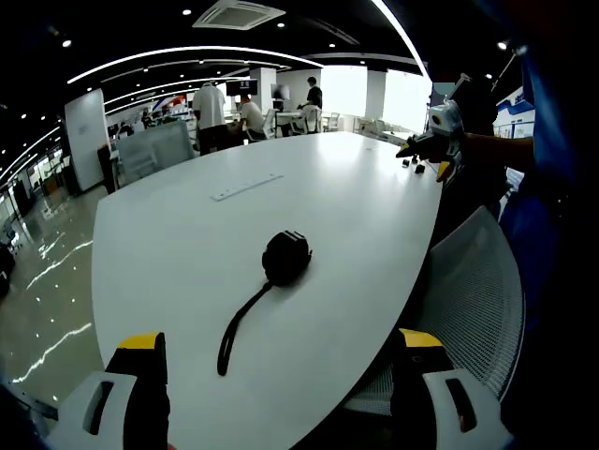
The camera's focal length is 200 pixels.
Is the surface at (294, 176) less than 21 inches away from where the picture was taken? no
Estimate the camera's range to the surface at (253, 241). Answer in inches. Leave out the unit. 17.4
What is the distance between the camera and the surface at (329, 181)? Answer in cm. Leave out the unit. 72.0
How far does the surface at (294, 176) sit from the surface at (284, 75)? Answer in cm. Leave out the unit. 658.3
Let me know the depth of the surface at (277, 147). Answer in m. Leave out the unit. 1.109
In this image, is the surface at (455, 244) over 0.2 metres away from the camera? yes
